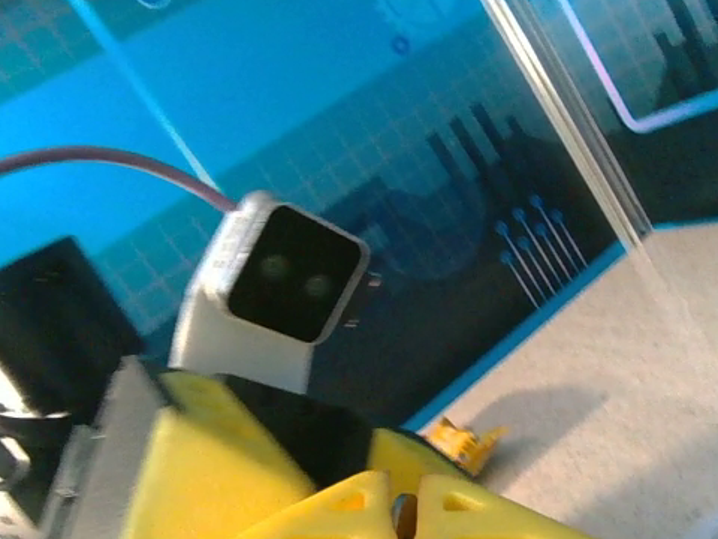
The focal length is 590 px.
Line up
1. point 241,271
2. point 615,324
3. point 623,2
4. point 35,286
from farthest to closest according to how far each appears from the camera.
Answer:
1. point 623,2
2. point 615,324
3. point 35,286
4. point 241,271

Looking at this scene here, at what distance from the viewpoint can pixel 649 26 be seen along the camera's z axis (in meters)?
0.705

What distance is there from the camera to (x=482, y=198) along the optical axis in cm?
85.4

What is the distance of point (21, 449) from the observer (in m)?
0.248

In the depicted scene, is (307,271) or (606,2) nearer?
(307,271)

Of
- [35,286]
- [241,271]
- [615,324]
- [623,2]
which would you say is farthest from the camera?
[623,2]

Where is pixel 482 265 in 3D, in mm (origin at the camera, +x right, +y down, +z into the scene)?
(182, -5, 852)

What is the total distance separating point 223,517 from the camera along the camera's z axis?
0.116 m

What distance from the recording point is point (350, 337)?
795 millimetres

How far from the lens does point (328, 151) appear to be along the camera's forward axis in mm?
794

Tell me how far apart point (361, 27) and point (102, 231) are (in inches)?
16.94

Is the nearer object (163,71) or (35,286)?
(35,286)

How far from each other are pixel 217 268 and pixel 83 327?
0.075 meters

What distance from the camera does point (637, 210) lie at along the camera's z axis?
0.889 meters

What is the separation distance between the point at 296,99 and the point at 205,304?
24.92 inches

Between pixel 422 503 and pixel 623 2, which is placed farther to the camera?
pixel 623 2

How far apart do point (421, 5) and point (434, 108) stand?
147mm

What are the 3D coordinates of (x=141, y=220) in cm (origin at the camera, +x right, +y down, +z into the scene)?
(-26.2, -5.8, 73.0)

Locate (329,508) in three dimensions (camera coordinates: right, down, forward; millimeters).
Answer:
(-4, 32, 78)

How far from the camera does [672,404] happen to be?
18.79 inches

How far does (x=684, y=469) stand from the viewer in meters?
0.408

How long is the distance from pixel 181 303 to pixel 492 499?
702 mm

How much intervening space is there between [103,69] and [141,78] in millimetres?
42
